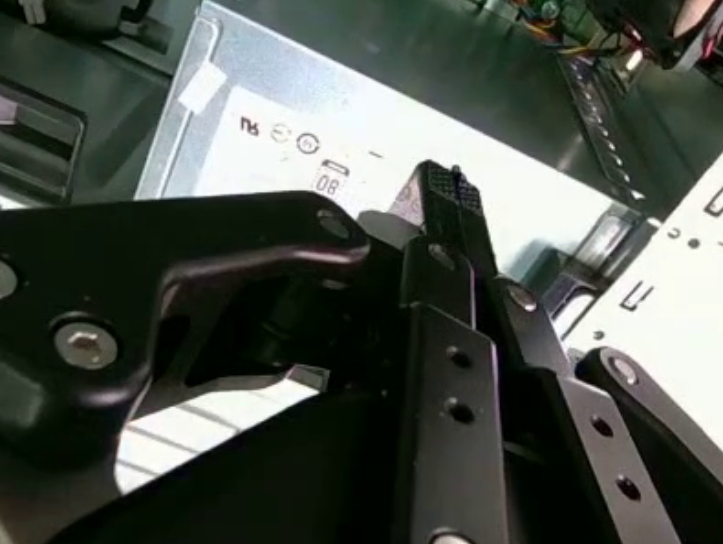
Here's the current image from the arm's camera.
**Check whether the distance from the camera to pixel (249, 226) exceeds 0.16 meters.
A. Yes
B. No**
B

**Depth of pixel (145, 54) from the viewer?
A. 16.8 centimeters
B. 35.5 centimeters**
B

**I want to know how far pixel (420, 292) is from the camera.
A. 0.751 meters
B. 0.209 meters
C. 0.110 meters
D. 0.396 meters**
C

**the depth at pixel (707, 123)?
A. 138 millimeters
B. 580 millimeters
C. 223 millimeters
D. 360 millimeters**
C

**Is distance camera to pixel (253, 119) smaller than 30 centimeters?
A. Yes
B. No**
A

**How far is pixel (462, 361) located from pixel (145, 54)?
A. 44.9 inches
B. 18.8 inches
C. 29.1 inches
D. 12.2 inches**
D

